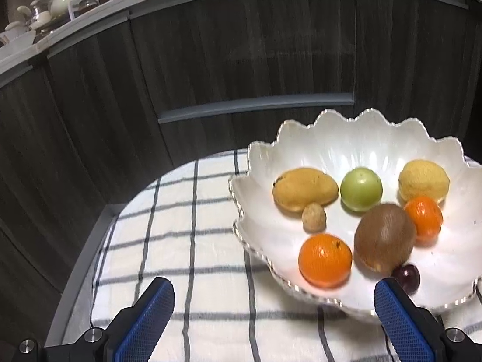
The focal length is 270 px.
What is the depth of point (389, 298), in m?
0.092
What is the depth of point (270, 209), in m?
0.293
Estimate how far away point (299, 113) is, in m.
0.743
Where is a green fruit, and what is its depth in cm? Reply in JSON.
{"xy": [361, 189], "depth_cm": 27.4}
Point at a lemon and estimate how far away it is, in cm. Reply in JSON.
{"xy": [424, 181], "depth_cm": 25.7}
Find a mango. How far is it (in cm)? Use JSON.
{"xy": [305, 190], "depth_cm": 28.2}
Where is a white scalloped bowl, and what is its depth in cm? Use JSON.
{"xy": [474, 189], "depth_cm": 24.7}
